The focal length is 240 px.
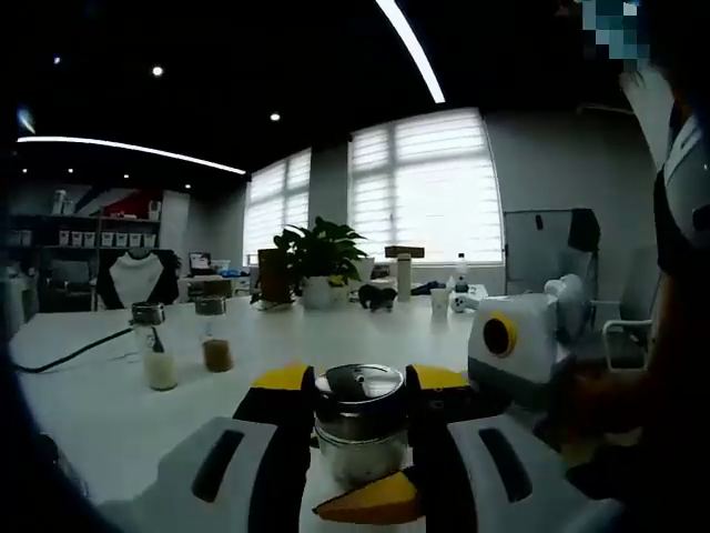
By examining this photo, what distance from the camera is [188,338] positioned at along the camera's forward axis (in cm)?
42.4

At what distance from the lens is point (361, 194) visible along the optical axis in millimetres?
2728

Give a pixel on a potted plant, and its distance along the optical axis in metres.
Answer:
[322, 258], 0.914 metres

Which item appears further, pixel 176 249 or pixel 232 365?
pixel 176 249

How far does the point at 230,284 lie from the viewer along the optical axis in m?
2.661

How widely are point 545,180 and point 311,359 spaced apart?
8.008ft

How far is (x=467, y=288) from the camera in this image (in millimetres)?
1017

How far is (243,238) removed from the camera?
393.3 centimetres

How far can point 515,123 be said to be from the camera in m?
1.744

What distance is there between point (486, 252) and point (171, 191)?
565.5 centimetres

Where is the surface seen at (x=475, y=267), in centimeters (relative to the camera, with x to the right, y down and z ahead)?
(107.3, 2.6, 204.5)

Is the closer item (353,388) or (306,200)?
(353,388)

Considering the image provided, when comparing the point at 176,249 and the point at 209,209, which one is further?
the point at 209,209

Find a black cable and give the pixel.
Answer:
(68,358)

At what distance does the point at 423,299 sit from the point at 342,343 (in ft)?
2.314

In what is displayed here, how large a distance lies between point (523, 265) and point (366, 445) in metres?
1.996

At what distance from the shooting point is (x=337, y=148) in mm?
2854

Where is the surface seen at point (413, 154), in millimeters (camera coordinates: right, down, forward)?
(574, -1242, 2407)

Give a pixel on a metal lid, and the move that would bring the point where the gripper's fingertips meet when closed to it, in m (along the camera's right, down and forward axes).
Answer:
[359, 402], offset (0.001, 0.006, -0.041)

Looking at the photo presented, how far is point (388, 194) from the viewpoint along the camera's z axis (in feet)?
8.390
